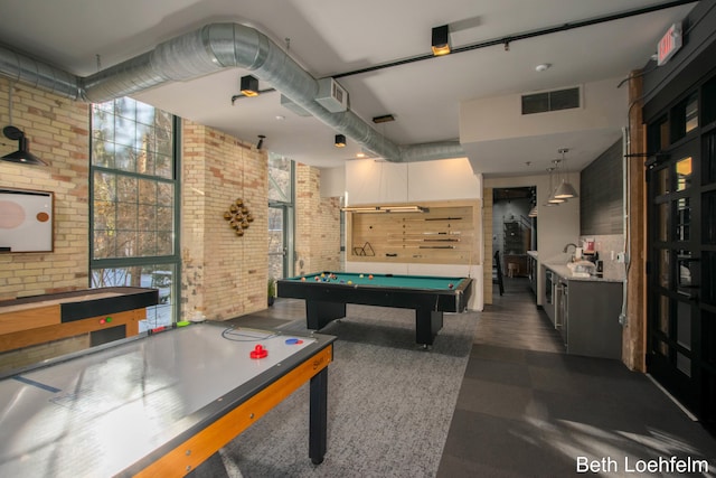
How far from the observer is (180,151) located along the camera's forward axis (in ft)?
17.2

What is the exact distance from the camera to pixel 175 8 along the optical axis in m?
2.61

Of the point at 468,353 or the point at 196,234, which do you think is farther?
the point at 196,234

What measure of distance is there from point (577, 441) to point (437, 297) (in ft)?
5.57

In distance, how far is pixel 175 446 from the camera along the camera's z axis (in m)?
1.05

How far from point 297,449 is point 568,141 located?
4.45 m

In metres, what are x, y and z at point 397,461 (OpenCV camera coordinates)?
(0.25, 1.39, 2.12)

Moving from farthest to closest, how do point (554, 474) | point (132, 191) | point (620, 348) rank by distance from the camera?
point (132, 191) → point (620, 348) → point (554, 474)

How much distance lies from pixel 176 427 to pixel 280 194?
23.1 feet

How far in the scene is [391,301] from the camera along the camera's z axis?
3957mm

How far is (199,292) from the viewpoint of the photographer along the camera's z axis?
518 centimetres

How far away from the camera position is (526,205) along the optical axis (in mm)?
11930

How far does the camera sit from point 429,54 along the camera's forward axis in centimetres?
321

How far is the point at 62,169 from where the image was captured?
3629 mm

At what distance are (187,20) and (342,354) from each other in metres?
3.58

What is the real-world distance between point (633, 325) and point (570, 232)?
136 inches

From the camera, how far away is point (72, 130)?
12.2ft

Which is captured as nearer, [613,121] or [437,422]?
[437,422]

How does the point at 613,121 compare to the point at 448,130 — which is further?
the point at 448,130

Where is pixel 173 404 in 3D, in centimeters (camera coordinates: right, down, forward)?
(-71, 64, 132)

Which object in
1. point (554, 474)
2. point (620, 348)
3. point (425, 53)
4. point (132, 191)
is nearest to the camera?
point (554, 474)

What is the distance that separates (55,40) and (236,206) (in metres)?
3.05

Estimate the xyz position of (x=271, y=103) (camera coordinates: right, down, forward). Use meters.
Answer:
(-1.12, -1.75, 4.39)
